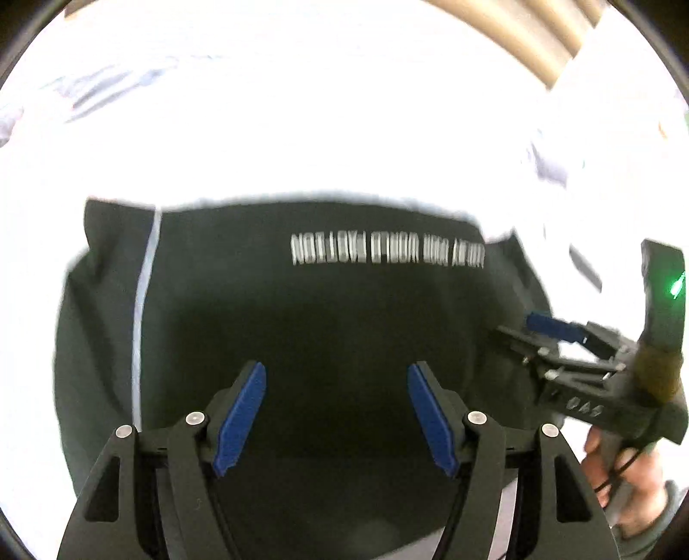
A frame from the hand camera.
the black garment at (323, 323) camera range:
186 mm
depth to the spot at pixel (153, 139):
230 mm
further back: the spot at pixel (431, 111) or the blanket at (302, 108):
the spot at pixel (431, 111)
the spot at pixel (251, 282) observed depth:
181 mm
